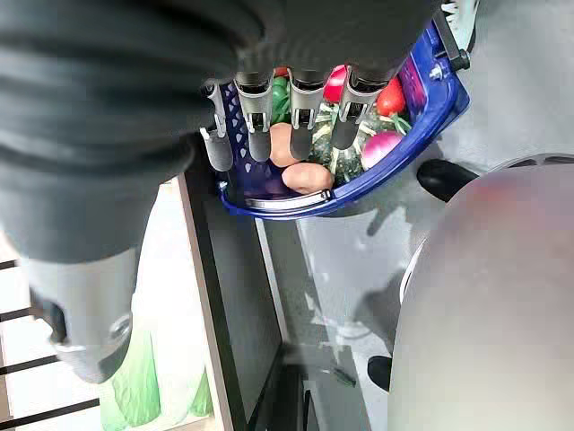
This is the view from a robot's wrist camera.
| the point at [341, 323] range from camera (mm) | 786 |
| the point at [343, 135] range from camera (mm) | 178 |
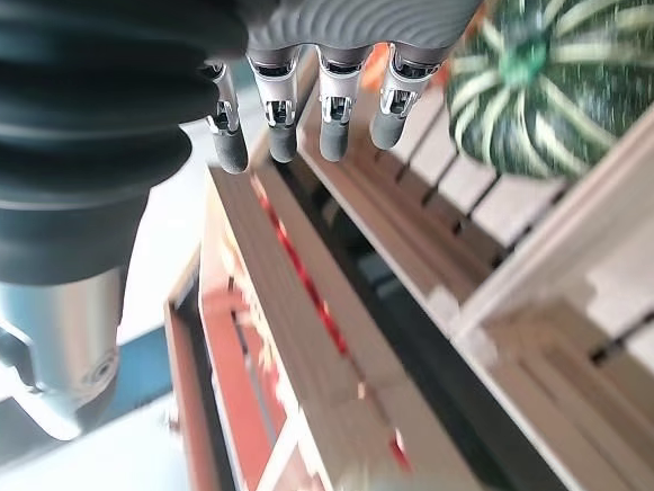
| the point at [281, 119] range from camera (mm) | 166 |
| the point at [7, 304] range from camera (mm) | 65 |
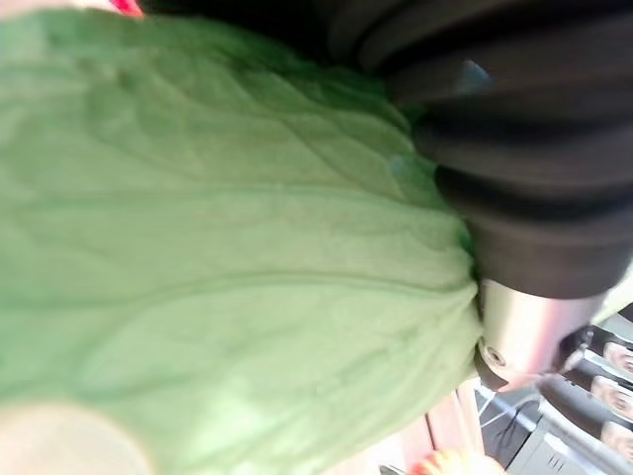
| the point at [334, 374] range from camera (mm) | 82 |
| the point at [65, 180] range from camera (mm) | 68 |
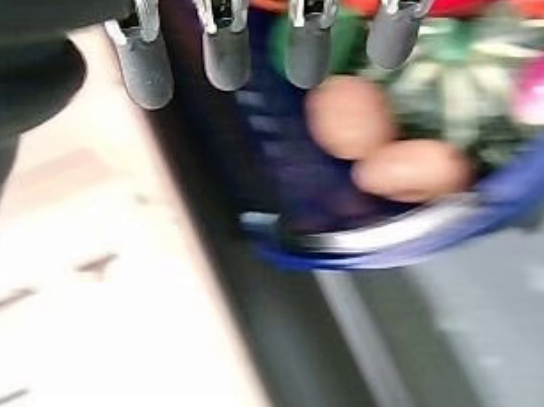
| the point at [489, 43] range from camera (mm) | 460 |
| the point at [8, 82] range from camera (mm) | 59 |
